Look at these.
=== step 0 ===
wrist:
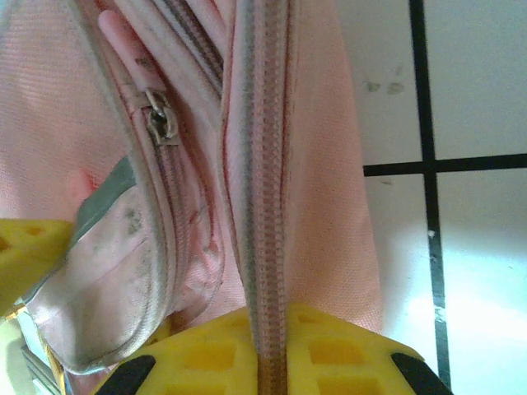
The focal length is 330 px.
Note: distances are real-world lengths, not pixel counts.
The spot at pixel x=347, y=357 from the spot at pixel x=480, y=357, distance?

6.8 cm.

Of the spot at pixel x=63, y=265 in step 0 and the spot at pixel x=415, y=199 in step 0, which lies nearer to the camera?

The spot at pixel x=415, y=199 in step 0.

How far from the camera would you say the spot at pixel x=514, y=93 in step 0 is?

8.3 cm.

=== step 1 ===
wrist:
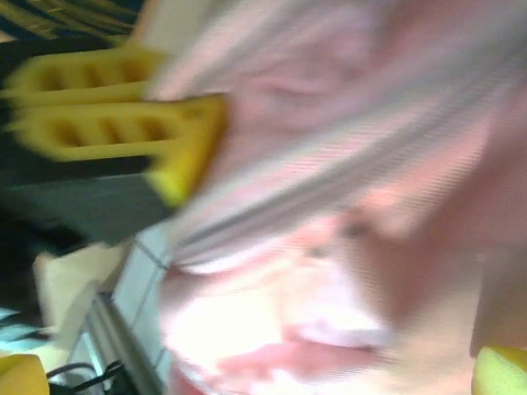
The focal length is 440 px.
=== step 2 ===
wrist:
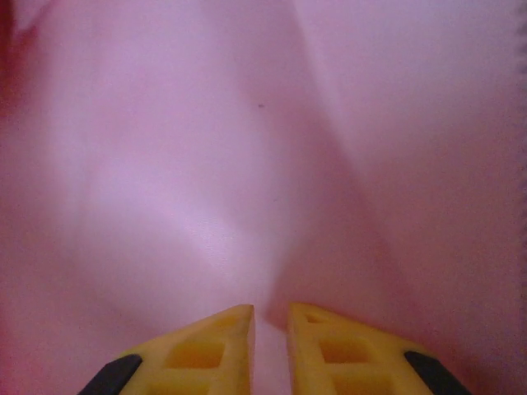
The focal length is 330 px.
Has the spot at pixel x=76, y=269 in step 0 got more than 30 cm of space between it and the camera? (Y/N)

N.

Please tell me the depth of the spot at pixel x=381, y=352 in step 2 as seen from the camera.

6.4 cm.

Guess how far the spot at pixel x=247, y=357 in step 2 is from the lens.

6.9 cm.

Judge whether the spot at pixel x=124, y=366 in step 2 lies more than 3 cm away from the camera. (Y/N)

Y.

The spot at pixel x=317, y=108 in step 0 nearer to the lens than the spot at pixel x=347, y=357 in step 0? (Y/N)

N.

